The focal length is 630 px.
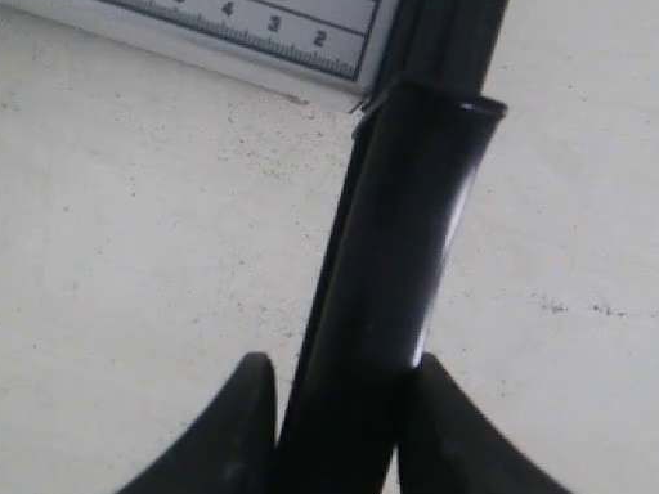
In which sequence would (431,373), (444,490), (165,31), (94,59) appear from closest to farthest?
(444,490) < (431,373) < (165,31) < (94,59)

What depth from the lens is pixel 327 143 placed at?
0.17 m

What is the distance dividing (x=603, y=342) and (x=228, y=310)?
4.24 inches

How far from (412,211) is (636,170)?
4.68 inches

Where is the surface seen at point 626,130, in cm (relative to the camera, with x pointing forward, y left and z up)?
(17.9, -8.4, 3.3)

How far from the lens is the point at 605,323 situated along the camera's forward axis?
183 millimetres

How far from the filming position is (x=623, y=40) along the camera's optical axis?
17.6 centimetres

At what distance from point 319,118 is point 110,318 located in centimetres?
8.0

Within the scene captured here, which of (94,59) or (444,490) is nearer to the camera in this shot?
(444,490)

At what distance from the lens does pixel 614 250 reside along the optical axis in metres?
0.18

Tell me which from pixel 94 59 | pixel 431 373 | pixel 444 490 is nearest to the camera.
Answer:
pixel 444 490

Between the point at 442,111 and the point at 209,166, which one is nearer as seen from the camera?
the point at 442,111

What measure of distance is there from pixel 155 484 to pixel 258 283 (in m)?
0.10

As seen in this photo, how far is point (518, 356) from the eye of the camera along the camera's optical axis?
18.3 cm

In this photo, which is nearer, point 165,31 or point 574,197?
point 165,31

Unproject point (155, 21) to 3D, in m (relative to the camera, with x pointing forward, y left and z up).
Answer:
(0.136, 0.037, 0.048)

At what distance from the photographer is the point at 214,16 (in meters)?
0.14

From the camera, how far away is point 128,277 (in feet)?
0.58

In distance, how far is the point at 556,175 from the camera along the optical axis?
0.18m

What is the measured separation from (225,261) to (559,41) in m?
0.11

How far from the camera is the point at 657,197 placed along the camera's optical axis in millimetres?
181

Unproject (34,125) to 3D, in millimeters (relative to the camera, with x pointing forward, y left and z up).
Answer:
(172, 79, 33)

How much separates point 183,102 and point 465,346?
0.10 m
